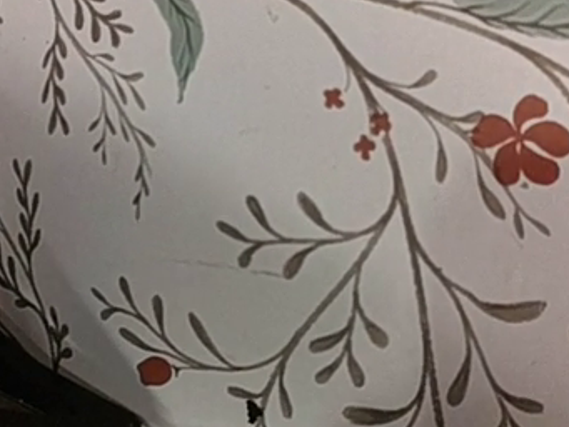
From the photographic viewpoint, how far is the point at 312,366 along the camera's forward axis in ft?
0.349

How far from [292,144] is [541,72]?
0.151ft

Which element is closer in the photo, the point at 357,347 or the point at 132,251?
the point at 357,347

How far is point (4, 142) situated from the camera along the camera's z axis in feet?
0.473

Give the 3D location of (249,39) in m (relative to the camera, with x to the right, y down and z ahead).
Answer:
(-0.007, -0.034, 0.107)

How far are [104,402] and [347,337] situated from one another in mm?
64

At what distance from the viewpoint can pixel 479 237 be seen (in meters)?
0.091

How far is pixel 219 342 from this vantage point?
11.6 cm

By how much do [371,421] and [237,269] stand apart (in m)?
0.039

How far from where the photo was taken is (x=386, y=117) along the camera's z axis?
96 mm

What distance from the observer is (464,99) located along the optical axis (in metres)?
0.090

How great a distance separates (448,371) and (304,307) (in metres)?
0.029

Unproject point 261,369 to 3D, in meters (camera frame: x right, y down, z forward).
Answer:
(-0.005, 0.031, 0.112)

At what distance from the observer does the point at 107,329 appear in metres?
0.130

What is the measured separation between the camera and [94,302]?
0.132 meters

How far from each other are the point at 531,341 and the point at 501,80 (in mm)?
43

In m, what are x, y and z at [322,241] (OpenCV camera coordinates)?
(0.007, 0.005, 0.103)

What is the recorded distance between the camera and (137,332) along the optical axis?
0.126 m

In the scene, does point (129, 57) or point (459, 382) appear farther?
point (129, 57)

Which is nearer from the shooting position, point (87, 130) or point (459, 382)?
point (459, 382)
